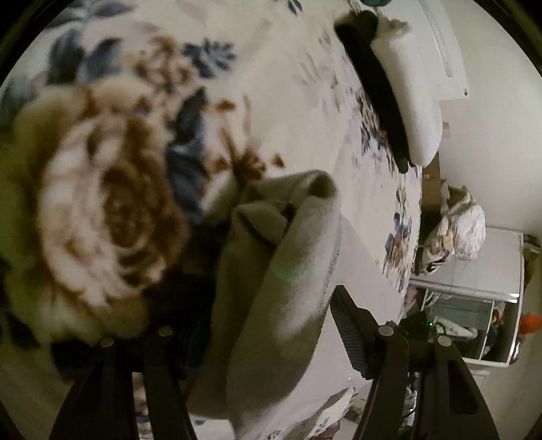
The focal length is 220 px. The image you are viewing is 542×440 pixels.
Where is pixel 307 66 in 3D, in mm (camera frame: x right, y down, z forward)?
(30, -130, 145)

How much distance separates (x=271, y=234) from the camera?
0.095 m

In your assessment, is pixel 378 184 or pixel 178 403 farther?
pixel 378 184

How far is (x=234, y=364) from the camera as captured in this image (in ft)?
0.251

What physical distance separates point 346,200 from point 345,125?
0.078m

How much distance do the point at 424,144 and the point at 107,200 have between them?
411mm

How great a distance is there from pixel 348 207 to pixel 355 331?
14.2 centimetres

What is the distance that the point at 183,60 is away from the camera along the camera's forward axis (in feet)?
0.244

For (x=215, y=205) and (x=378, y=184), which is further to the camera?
(x=378, y=184)

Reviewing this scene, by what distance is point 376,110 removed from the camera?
0.927 ft

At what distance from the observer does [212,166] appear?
96mm

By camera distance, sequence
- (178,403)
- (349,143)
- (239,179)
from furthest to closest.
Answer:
(349,143) > (239,179) > (178,403)

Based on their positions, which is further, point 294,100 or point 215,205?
point 294,100

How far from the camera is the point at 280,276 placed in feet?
0.274

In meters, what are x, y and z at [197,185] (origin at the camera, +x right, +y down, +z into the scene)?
(-0.033, -0.016, 0.091)

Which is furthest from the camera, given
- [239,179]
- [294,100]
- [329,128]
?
[329,128]

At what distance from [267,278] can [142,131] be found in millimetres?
80

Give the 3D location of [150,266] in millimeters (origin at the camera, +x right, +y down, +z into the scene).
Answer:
(-50, 18, 76)

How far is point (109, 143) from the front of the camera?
0.059 m

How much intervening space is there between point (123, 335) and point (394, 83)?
0.368 meters

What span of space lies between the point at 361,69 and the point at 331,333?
1.125ft

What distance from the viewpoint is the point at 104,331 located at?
0.195ft

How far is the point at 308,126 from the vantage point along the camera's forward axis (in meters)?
0.148
